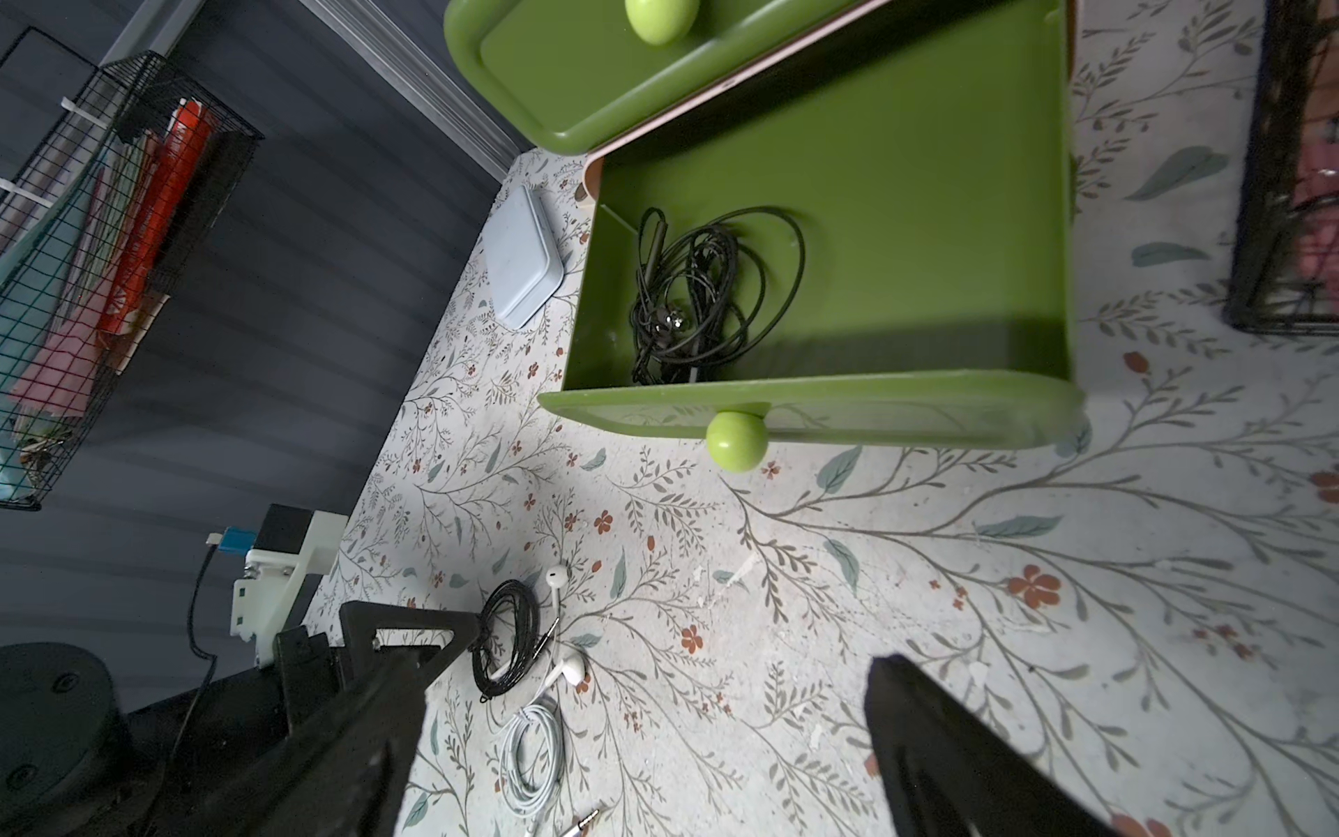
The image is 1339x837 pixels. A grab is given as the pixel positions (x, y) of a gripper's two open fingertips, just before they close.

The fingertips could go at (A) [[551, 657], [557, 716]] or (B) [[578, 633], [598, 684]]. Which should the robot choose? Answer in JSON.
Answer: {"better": "A", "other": "slips"}

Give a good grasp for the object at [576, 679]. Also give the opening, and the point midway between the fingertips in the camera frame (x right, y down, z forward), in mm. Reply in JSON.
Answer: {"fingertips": [[557, 657], [577, 711]], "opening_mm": 37, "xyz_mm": [-55, 169, 312]}

